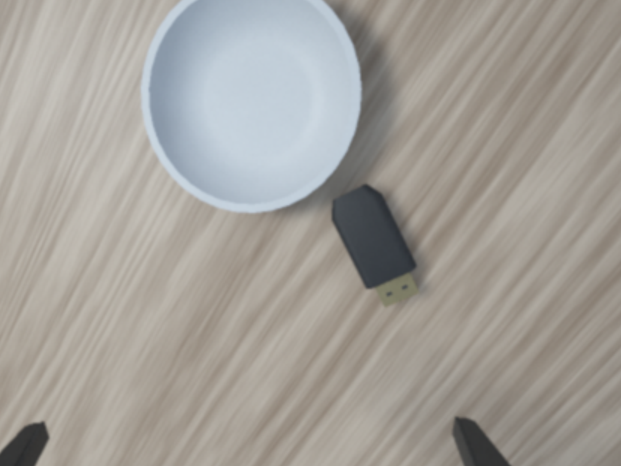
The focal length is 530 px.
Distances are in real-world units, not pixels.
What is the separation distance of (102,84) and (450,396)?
187mm

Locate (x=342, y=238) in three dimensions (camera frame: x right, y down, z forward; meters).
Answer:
(0.012, 0.003, 0.199)

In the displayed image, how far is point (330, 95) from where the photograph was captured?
0.633 ft

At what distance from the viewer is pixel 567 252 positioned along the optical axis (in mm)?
194

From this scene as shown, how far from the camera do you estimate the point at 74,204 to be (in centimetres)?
22.4

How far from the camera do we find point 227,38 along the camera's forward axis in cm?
19.8

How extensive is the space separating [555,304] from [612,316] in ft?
0.063

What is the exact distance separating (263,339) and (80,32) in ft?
0.473

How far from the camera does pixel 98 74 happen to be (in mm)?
213

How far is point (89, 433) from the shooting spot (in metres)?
0.241

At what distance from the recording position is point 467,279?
20.1 centimetres

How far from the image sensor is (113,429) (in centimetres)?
23.8

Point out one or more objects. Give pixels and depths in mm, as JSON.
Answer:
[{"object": "plug", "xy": [375, 243], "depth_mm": 196}, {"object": "bowl", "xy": [251, 92], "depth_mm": 200}]

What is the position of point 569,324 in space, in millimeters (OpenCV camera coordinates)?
(94, 34, 197)
